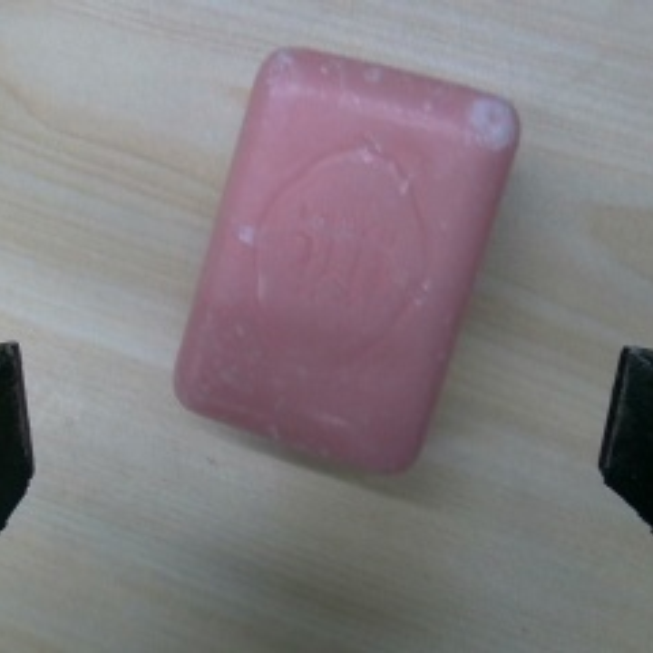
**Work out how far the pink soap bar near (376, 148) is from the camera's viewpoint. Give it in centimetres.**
11.0

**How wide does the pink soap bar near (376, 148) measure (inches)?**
1.9

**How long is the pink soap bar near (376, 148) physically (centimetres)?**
7.4

